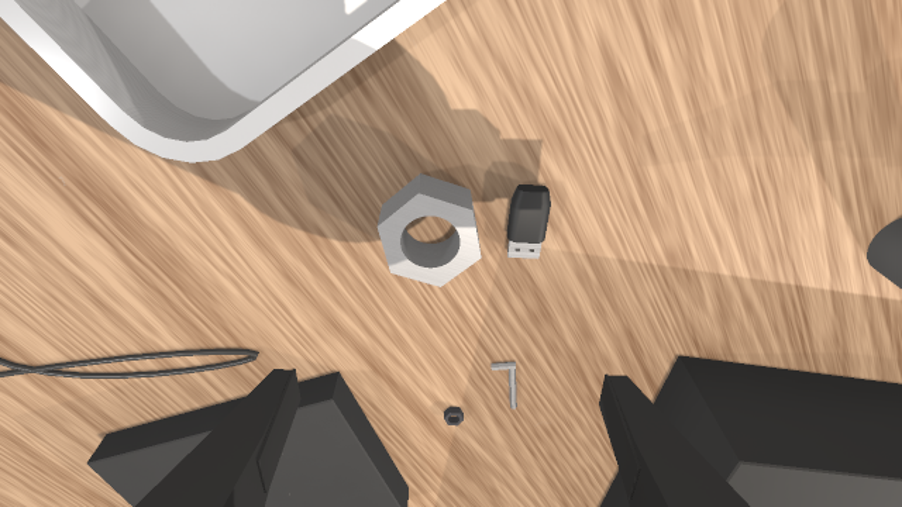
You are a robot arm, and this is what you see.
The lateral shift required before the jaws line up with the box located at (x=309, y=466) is 7.7 centimeters left.
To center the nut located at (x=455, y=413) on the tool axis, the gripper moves 0.2 centimeters right and 12.2 centimeters down.
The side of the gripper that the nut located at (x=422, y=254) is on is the left.
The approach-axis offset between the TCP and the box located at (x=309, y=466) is 8.9 centimeters.
